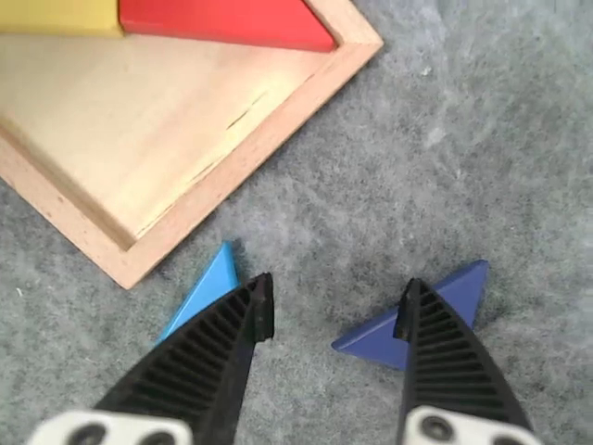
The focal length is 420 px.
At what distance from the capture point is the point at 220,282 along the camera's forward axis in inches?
5.78

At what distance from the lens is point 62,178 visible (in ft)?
0.472

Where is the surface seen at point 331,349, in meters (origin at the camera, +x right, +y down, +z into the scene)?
(0.010, 0.049, 0.162)

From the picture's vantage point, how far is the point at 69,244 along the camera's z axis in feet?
0.483

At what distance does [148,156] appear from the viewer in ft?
0.477

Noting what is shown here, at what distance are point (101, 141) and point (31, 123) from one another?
0.023 metres

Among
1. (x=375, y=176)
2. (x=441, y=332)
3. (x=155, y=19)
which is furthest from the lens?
(x=375, y=176)

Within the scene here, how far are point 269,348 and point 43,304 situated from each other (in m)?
0.082

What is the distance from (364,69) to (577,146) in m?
0.089

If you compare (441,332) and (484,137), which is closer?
(441,332)

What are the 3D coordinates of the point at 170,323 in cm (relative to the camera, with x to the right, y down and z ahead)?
(-4.9, 3.6, 15.0)

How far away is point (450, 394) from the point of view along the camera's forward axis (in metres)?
0.086

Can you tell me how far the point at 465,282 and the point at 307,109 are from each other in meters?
0.087

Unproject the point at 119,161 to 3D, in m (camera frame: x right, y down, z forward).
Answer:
(-0.064, -0.021, 0.145)

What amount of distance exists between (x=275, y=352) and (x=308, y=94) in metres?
0.097

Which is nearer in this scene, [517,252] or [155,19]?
[155,19]

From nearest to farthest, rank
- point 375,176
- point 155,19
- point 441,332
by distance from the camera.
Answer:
1. point 441,332
2. point 155,19
3. point 375,176

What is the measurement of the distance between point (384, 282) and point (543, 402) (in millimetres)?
88

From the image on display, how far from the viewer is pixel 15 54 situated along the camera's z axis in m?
0.136

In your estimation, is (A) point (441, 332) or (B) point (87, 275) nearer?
(A) point (441, 332)

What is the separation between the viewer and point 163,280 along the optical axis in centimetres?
15.2

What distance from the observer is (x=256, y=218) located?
6.02 inches

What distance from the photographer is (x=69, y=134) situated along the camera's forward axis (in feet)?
0.465
